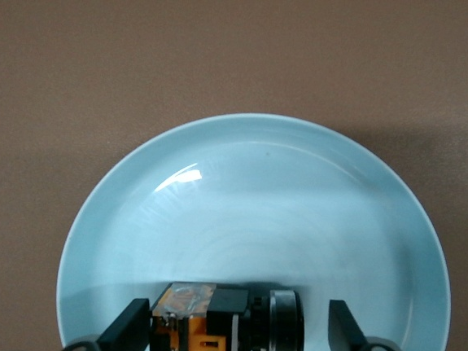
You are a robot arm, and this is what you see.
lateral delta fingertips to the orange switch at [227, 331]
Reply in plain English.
Best guess: 0.3 cm left.
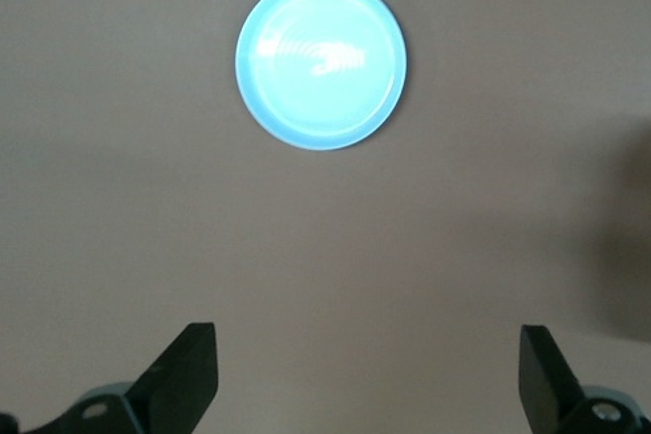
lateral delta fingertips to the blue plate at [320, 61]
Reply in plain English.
Best guess: 7.7 cm left.
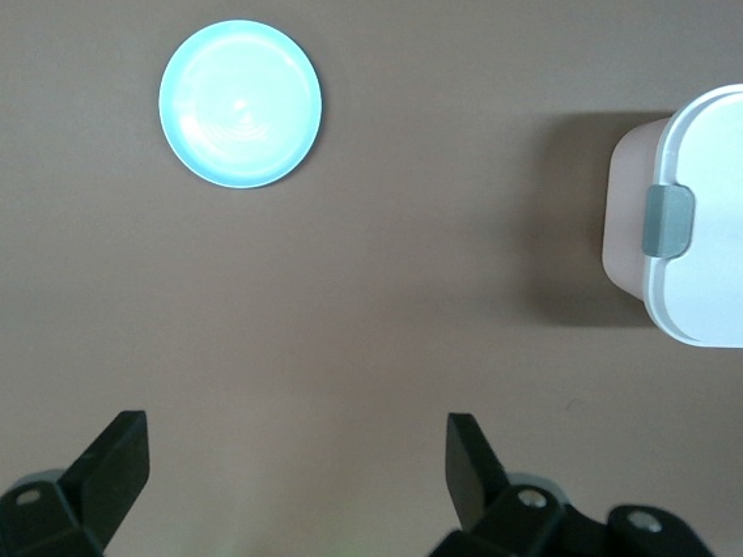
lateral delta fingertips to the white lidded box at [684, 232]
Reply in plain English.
Best guess: 32.7 cm right.
